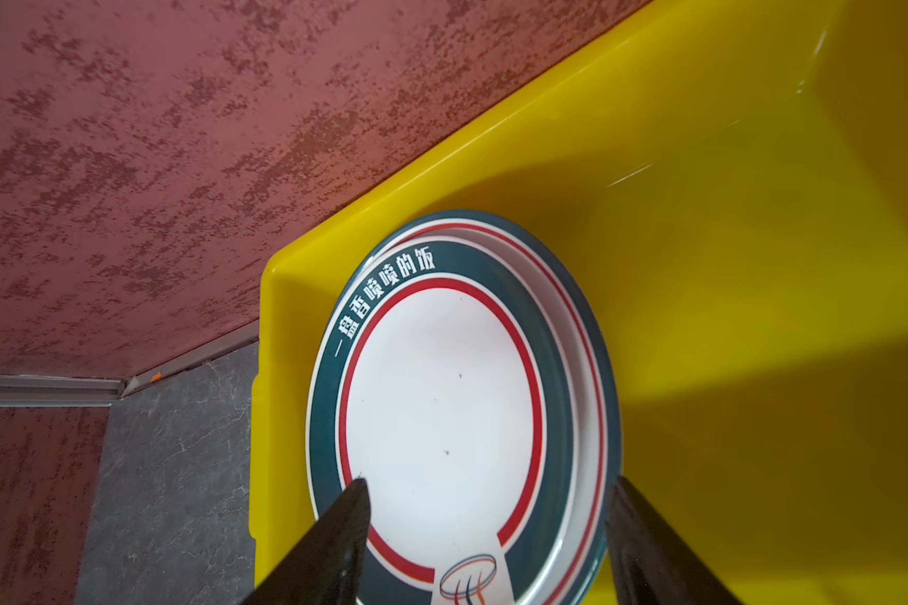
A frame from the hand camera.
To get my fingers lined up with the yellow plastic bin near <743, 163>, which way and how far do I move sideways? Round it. Should be 0.15 m to the right.
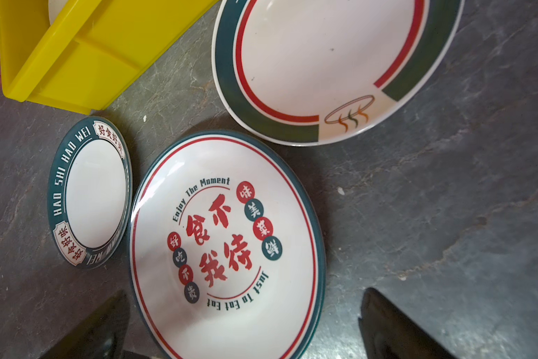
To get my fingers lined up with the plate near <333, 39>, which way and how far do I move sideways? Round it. Should be 0.07 m to the right.
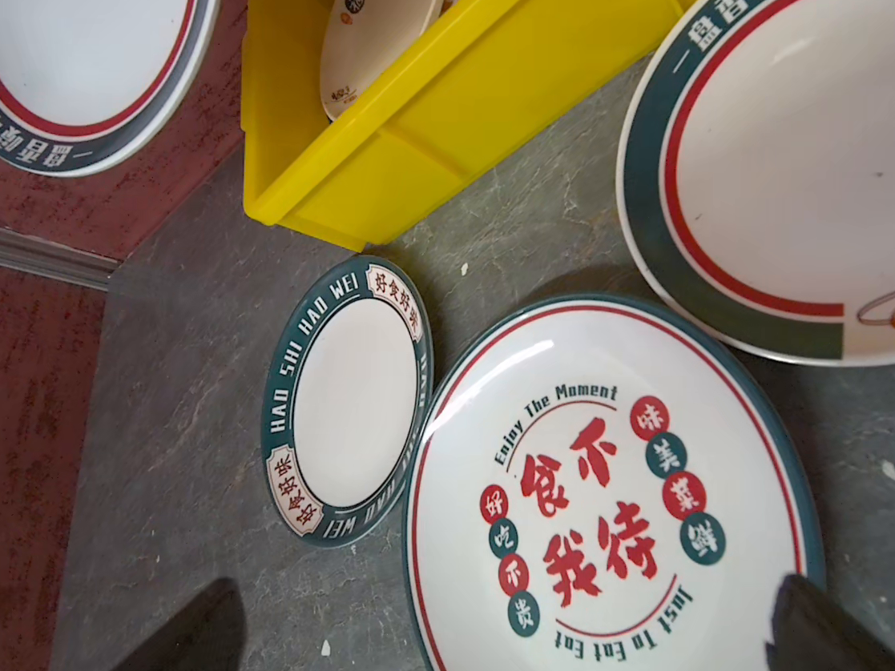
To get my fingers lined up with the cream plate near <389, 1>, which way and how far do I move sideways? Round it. Should be 0.08 m to the left.
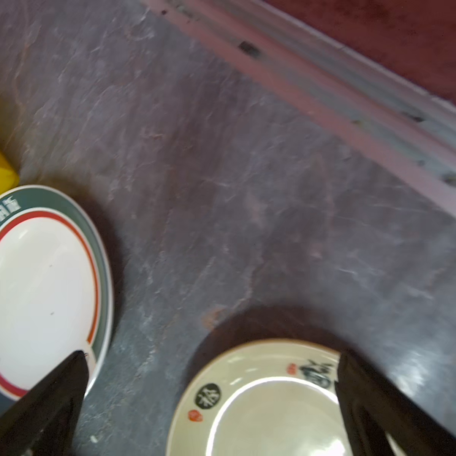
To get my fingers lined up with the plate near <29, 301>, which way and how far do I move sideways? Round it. Should be 0.15 m to the left.
